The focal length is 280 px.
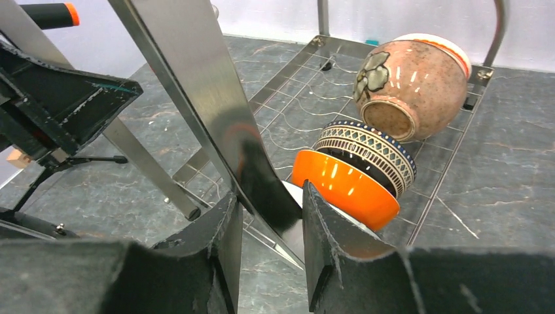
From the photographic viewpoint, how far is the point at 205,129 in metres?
0.102

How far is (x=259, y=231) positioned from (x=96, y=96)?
0.804 feet

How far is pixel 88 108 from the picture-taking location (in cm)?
22.3

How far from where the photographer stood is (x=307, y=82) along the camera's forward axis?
554mm

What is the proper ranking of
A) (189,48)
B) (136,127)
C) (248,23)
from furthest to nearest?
1. (248,23)
2. (136,127)
3. (189,48)

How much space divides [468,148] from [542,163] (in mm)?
83

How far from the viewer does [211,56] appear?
97mm

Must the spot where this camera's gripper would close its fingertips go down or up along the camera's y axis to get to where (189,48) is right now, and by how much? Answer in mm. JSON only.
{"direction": "up", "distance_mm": 52}

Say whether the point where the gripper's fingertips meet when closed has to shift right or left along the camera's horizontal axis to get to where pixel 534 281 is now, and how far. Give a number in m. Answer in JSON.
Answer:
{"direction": "right", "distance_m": 0.030}

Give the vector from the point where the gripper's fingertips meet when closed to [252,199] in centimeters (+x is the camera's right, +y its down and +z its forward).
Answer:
(-0.9, 0.2, -2.4)

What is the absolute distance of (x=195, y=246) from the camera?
0.071 meters

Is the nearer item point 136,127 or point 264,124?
point 264,124

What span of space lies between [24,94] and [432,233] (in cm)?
40.6

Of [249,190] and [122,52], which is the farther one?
[122,52]

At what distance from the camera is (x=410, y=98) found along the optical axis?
0.972 feet

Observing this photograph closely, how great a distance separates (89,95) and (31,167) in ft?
1.560

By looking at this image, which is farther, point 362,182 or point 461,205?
point 461,205

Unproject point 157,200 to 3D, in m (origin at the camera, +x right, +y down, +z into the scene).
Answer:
(-0.187, 0.067, 0.445)

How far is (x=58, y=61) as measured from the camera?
20.9 cm

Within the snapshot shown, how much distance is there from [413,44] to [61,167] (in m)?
0.597

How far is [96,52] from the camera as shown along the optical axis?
0.682m

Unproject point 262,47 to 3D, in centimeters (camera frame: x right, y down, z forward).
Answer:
(-3.3, -26.0, 66.4)

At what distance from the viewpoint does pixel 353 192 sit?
0.245 meters

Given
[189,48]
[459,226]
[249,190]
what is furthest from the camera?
[459,226]

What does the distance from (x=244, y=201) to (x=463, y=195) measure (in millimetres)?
351

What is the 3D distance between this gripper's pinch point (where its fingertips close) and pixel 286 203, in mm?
13

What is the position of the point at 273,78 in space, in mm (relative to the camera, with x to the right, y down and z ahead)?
(-6, -156, 557)
